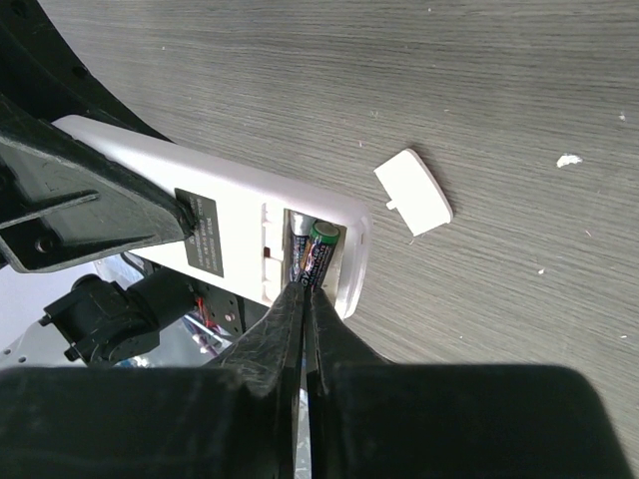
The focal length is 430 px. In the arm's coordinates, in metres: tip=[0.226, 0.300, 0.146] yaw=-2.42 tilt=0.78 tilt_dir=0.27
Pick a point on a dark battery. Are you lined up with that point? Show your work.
Dark battery: pixel (323, 237)
Spot straight below the gripper: (470, 173)
Offset right in the image ≈ 0.006 m (measured parallel to the ground, though from here the point appears left of the landing spot)
Offset up in the image ≈ 0.024 m (measured parallel to the ground, though from here the point appears below the landing spot)
Image right, in the arm's axes = (cos(yaw), sin(yaw)) = (cos(-2.42), sin(-2.42)) = (-0.751, -0.661)
Image up, in the arm's axes = (-sin(yaw), cos(yaw)) = (0.661, -0.751)
Move = offset right × image right + offset up × image up = 0.006 × (-0.751, -0.661) + 0.024 × (0.661, -0.751) = (0.011, -0.022) m
Goal = tip + move = (0.226, 0.300) + (0.011, -0.022) = (0.237, 0.278) m
Distance to move = √(0.011² + (-0.022)²) = 0.025 m
Lined up (within 0.02 m)? 0.025 ≥ 0.02, so no
